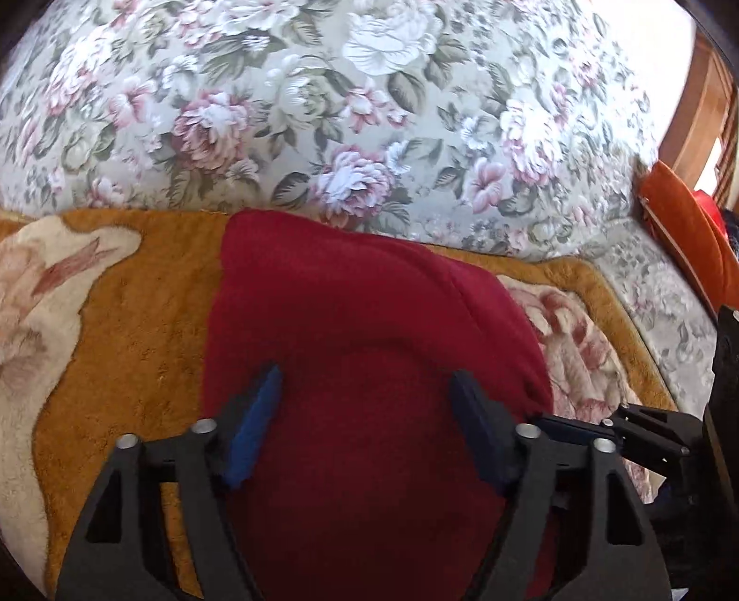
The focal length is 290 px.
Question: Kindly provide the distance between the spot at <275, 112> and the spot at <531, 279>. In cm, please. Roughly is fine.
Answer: 35

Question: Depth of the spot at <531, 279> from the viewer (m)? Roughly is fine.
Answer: 0.33

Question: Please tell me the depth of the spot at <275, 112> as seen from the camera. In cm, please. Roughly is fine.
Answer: 22

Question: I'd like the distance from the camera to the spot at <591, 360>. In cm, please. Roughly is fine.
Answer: 24

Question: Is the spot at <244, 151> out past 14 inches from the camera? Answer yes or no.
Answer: no

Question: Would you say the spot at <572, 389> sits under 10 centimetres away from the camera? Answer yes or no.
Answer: no

